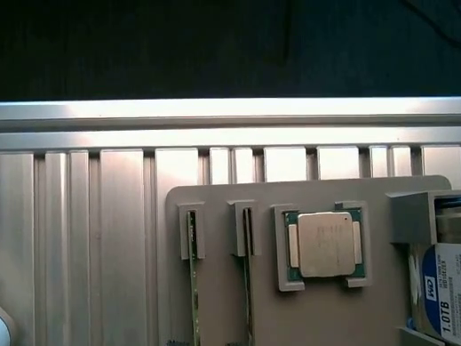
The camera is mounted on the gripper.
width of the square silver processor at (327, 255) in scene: 38 millimeters
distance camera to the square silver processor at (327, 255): 234 millimeters
